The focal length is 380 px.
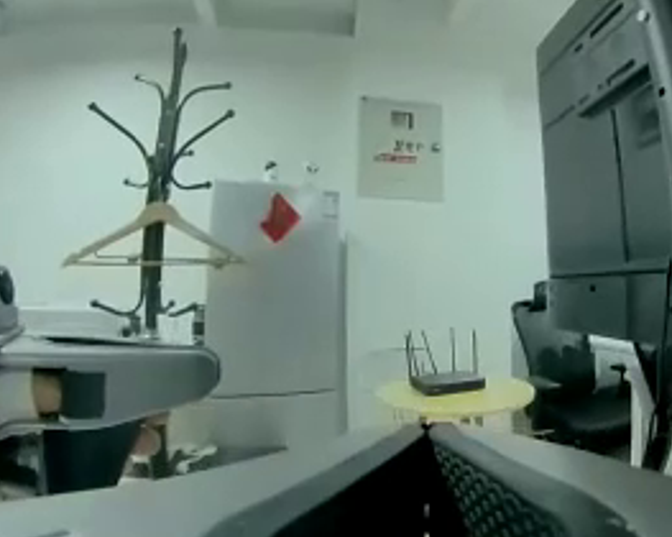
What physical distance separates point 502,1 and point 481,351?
221.6cm

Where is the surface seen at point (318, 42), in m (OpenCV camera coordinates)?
(-0.160, -1.402, 2.211)

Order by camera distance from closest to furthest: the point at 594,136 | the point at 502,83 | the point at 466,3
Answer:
the point at 594,136, the point at 466,3, the point at 502,83

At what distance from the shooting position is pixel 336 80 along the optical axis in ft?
7.133

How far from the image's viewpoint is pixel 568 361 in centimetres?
192.1

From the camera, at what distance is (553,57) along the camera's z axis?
679 millimetres

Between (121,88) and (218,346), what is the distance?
1.751 m

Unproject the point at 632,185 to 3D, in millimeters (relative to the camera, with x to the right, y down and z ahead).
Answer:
(431, -120, 450)

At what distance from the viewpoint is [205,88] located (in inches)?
41.36

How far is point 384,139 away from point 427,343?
1126mm

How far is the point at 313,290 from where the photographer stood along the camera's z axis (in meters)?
1.587

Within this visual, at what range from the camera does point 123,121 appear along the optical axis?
7.037 ft

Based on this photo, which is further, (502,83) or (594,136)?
(502,83)

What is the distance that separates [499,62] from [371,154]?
110.4 centimetres

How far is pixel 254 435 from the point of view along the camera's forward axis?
150.8 centimetres

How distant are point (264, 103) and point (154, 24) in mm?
996

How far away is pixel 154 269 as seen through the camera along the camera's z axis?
3.053ft

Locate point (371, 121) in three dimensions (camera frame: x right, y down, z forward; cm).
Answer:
(17.6, -80.2, 201.3)

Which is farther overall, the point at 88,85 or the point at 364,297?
the point at 88,85

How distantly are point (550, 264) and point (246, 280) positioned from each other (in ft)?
3.743

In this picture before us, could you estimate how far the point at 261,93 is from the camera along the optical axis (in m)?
2.164

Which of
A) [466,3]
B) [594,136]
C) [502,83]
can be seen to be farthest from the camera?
[502,83]

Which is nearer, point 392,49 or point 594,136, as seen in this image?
point 594,136
